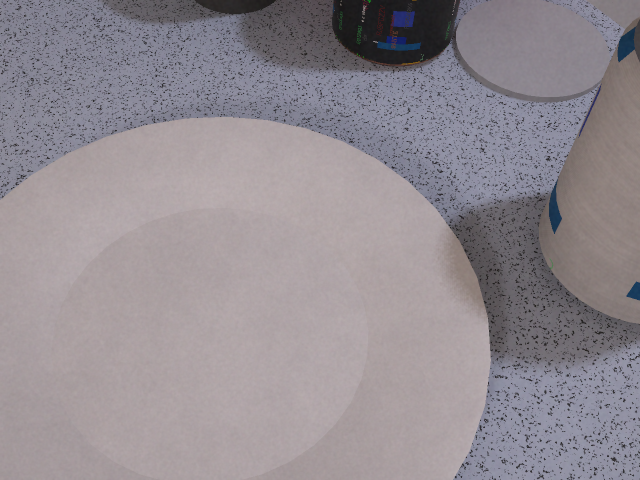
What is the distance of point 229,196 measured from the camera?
0.375 meters

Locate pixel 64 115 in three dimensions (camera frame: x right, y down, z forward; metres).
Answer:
(-0.139, -0.068, 0.411)

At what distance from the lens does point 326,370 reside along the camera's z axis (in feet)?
1.057

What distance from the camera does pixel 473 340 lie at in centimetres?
32.1

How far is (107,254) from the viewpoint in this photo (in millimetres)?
353

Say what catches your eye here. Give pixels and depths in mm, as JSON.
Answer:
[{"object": "coaster", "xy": [532, 50], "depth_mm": 455}]

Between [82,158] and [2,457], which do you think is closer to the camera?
[2,457]

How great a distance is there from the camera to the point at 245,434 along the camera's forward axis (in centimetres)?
30.4

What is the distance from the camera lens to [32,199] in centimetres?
35.7

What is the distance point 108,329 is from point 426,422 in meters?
0.142

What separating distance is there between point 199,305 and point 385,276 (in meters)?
0.085

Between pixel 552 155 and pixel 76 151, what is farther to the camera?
pixel 552 155

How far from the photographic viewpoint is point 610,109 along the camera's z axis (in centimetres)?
28.7

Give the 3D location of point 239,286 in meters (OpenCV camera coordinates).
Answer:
(-0.037, 0.021, 0.346)

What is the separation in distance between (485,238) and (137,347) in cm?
17.4

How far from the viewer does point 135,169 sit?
37.4cm

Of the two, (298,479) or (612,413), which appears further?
(612,413)

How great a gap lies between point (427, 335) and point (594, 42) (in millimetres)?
244
